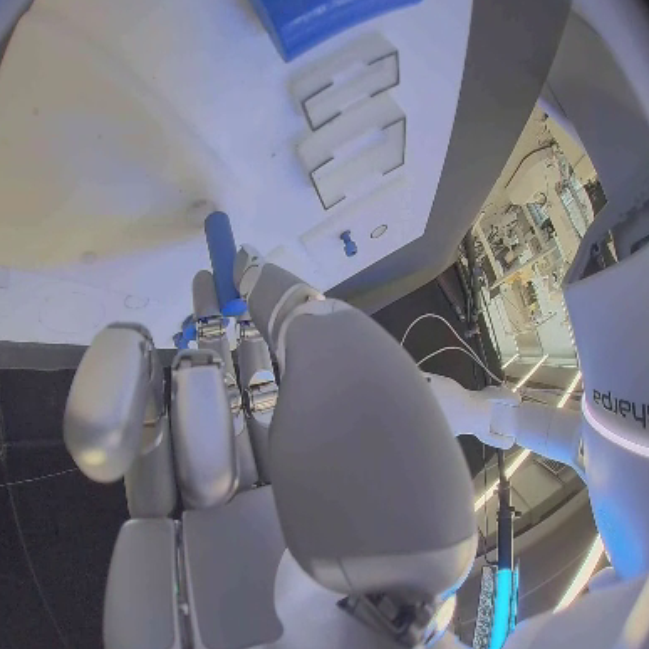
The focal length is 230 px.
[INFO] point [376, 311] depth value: 73.4 centimeters
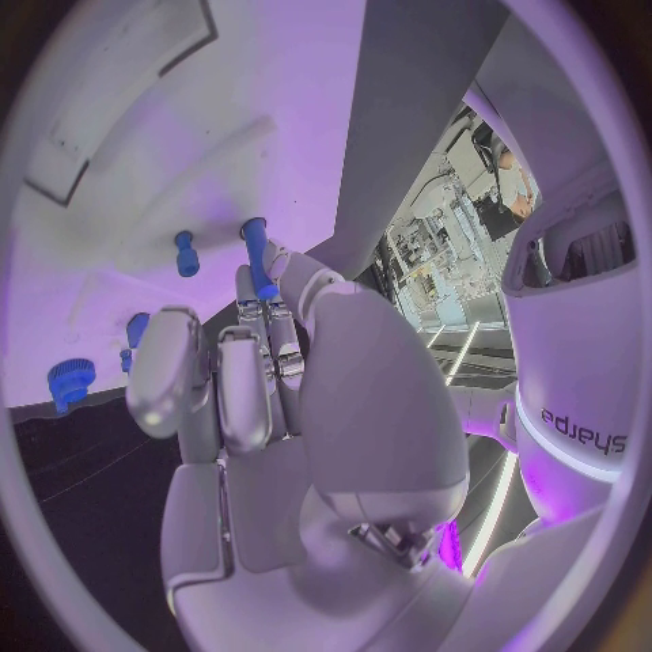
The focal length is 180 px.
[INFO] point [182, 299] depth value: 14.0 centimeters
